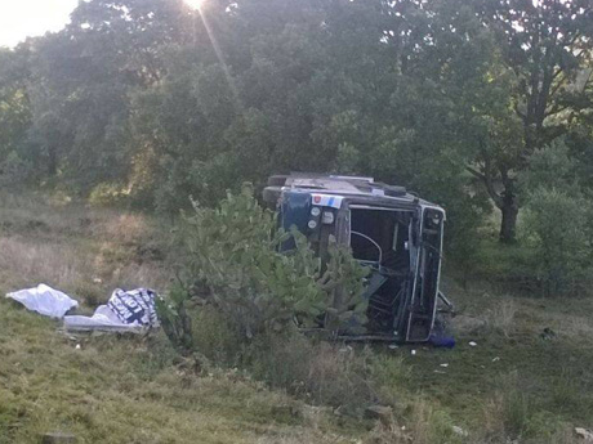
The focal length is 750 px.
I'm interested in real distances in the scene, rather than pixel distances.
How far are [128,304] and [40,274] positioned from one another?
2.53 meters

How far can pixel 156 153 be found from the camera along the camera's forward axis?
19.9m

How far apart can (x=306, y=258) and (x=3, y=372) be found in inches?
122

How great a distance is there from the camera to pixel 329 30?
634 inches

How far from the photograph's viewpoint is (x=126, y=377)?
611cm

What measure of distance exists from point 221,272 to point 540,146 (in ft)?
47.3

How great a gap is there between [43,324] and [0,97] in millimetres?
26670

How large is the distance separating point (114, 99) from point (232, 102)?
321 inches

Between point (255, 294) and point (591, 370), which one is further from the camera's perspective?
point (591, 370)

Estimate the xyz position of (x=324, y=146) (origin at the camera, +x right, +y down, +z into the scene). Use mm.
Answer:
(550, -1519, 14969)

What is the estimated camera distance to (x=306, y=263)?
292 inches

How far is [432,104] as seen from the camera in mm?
14852

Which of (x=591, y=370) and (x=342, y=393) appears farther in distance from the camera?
(x=591, y=370)

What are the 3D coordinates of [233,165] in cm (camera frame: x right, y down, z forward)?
(-135, -122, 1600)

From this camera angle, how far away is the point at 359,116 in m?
14.8

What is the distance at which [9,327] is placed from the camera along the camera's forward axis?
694 centimetres

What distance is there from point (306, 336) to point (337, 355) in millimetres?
812

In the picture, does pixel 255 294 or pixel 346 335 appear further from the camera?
pixel 346 335

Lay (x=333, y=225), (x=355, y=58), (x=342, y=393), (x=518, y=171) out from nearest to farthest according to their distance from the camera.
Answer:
(x=342, y=393), (x=333, y=225), (x=355, y=58), (x=518, y=171)

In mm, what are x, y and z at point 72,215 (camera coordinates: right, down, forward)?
(-5724, -165, 18837)

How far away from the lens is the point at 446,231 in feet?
51.0

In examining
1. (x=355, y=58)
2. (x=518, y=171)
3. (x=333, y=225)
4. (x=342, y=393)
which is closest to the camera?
(x=342, y=393)

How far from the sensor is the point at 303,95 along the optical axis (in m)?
15.4
